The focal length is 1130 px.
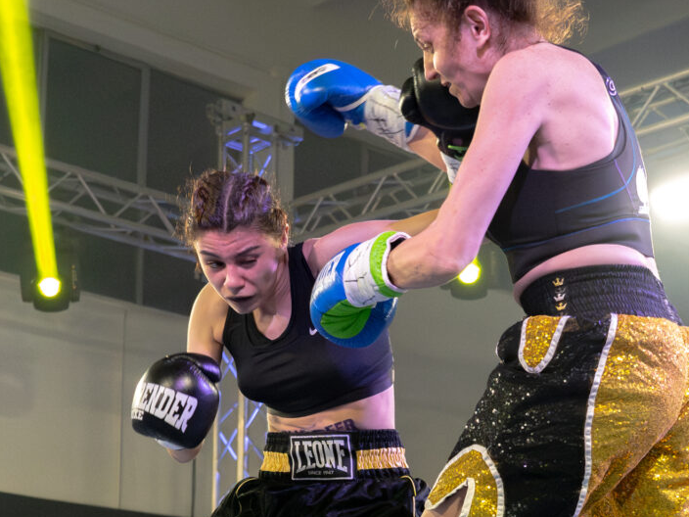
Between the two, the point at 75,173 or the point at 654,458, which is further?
the point at 75,173

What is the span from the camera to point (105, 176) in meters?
5.95

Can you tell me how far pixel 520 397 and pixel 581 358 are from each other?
0.08m

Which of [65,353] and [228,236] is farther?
[65,353]

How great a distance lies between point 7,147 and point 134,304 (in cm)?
152

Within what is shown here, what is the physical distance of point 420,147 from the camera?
74.1 inches

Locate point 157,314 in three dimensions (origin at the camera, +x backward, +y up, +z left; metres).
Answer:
(-6.95, -0.34, 1.14)

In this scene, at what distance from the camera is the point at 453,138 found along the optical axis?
59.7 inches

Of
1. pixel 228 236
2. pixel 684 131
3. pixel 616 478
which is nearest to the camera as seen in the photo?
pixel 616 478

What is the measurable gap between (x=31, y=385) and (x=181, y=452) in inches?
174

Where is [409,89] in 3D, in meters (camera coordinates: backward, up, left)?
(-1.59, 0.24, -0.09)

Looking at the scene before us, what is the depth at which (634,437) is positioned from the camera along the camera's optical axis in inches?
48.0

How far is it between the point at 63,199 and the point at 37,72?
2.38 feet

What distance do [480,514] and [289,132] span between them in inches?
183

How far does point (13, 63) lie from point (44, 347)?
1.59 meters

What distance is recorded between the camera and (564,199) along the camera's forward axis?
1296 millimetres

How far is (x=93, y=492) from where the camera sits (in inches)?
256

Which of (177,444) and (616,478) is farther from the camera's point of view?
(177,444)

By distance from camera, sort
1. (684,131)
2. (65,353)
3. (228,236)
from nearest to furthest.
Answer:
(228,236) → (684,131) → (65,353)

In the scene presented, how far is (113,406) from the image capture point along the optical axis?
668 cm

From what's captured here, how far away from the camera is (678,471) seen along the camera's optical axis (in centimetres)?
129

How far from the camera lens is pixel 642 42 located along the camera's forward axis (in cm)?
718

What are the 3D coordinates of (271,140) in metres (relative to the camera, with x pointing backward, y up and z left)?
(-5.68, 0.59, 0.37)
